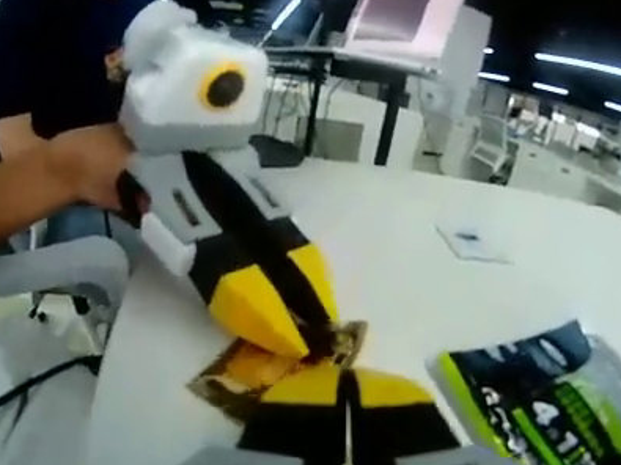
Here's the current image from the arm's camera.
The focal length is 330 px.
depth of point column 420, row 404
8.7 centimetres.
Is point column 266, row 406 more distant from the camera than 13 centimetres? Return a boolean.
False
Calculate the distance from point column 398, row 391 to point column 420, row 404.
0.9 centimetres.
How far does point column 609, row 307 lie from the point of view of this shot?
22.5 centimetres.
